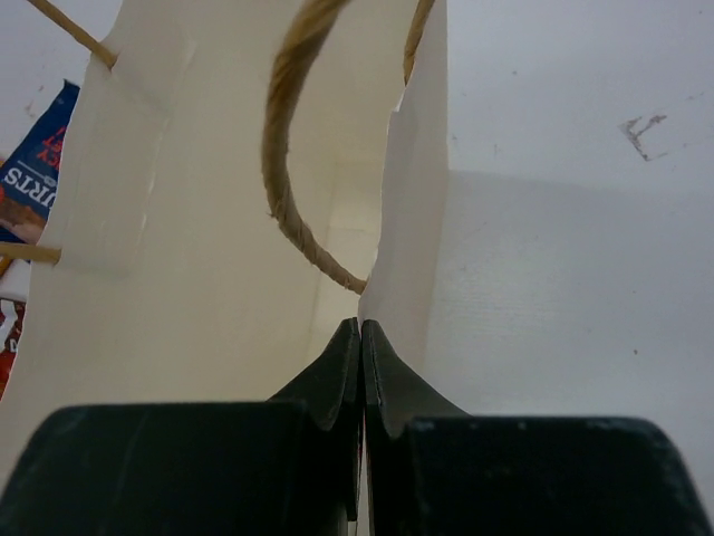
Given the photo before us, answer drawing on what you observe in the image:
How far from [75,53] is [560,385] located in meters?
0.681

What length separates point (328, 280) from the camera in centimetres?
43.8

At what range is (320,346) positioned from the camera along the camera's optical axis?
16.89 inches

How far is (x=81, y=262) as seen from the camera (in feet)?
0.577

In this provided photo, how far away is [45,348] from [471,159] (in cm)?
38.5

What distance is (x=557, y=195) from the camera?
418 mm

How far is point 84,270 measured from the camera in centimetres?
17.7

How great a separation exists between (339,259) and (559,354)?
0.225 meters

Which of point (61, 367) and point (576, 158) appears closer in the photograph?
point (61, 367)

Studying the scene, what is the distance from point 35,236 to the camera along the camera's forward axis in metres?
0.493

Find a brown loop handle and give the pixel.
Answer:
(276, 159)

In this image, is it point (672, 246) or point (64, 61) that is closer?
point (672, 246)

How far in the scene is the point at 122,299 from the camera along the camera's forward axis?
201mm

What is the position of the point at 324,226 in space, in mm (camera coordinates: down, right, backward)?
(-50, -43, -446)

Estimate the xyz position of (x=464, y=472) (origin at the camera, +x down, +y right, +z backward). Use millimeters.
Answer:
(14, 7, -31)

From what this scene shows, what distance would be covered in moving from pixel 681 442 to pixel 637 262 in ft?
0.515

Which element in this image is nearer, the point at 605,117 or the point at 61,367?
the point at 61,367

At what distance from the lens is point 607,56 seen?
1.412 ft
